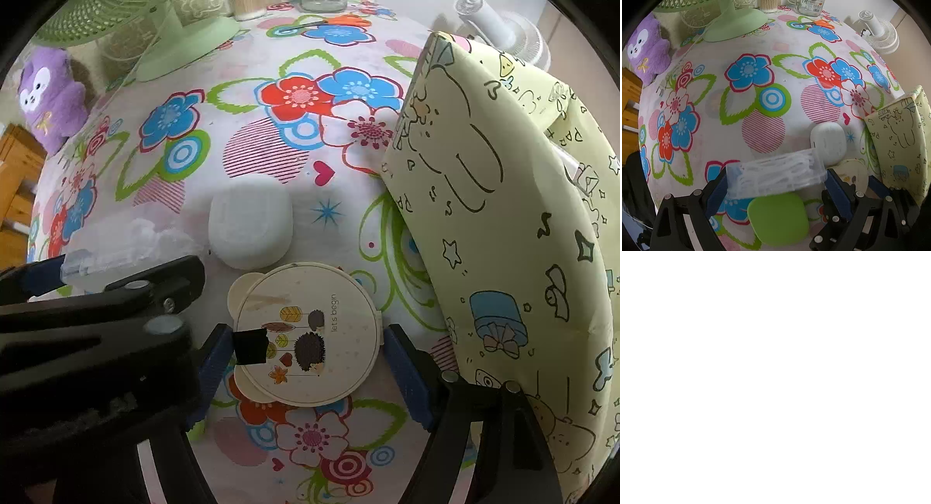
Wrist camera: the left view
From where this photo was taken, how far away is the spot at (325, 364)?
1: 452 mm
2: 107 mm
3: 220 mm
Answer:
2
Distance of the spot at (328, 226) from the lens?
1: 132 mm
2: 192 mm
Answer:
1
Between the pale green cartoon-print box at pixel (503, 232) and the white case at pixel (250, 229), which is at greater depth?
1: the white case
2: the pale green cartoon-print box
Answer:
1
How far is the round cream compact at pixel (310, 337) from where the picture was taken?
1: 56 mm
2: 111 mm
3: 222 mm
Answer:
2
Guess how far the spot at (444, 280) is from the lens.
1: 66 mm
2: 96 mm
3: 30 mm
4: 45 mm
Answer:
2
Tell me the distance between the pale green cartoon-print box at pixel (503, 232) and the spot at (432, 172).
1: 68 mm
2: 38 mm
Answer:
2
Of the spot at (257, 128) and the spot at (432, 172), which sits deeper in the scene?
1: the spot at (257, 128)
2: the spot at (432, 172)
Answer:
1
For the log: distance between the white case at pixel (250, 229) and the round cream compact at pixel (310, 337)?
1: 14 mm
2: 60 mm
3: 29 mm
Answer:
2
